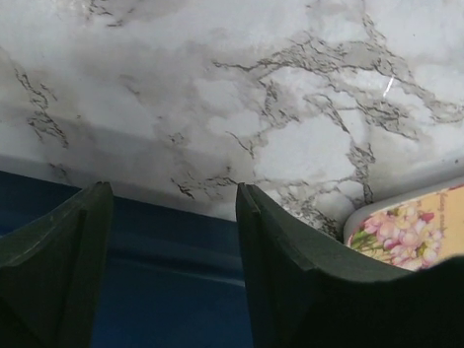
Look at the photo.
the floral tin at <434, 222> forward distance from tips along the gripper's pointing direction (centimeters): 3.3
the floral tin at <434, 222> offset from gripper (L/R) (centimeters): 15.7 to the right
